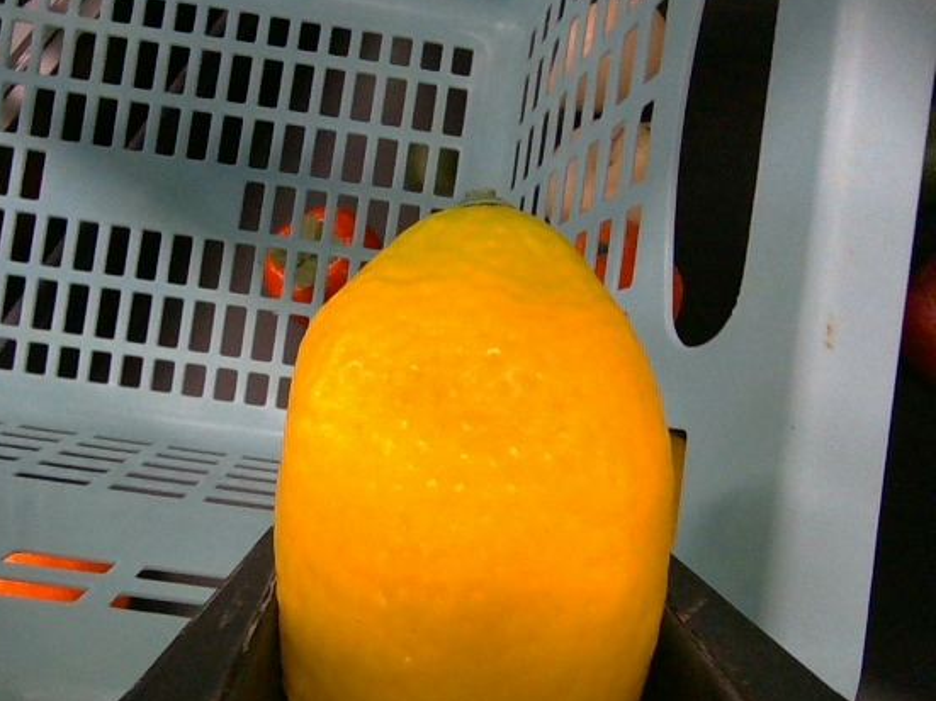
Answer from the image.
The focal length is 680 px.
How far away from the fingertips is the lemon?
3.6 centimetres
